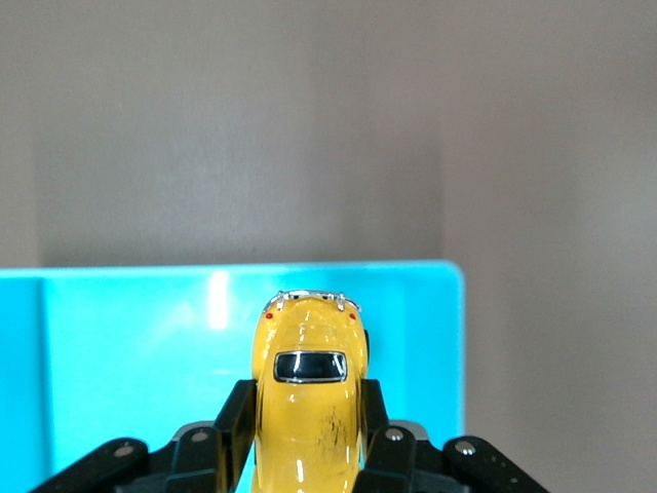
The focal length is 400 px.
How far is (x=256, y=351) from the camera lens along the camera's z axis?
0.507ft

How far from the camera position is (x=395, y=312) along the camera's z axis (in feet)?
1.12

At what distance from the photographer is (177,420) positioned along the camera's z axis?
326mm

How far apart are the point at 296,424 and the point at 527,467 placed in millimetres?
319

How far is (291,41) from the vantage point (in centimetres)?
32.8

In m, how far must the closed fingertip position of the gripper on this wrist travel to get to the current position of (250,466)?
0.05

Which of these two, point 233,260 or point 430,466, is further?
point 233,260

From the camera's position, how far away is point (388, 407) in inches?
13.50

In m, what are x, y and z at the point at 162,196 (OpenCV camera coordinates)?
(-0.137, -0.044, 0.320)

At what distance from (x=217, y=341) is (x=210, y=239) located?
0.08 meters

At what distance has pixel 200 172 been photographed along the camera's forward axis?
1.060 ft

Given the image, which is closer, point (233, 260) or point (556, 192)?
point (233, 260)

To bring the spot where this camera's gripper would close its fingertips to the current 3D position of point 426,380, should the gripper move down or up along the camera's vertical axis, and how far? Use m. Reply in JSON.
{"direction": "down", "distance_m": 0.037}

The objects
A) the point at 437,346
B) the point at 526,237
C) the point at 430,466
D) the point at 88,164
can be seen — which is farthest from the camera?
the point at 526,237

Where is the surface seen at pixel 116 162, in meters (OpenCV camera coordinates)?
(-0.172, -0.071, 0.317)

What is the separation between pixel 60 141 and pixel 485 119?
13.84 inches

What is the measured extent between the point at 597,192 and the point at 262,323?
1.129 ft

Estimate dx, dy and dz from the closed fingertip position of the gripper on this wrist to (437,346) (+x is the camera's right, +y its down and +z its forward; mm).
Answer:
(85, 5, 116)

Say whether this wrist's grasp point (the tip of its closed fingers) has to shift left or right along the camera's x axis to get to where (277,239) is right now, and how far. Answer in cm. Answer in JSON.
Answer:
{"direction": "left", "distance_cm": 3.4}

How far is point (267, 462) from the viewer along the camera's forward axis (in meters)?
0.14

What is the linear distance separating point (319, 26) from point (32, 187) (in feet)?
0.87

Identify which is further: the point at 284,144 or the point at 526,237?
the point at 526,237

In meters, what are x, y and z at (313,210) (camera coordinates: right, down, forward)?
(-0.015, -0.034, 0.333)

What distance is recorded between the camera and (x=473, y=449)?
105 millimetres

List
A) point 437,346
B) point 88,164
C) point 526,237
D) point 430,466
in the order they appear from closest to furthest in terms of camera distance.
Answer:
point 430,466
point 437,346
point 88,164
point 526,237

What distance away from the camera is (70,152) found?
31.3cm

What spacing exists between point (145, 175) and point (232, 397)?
237 mm
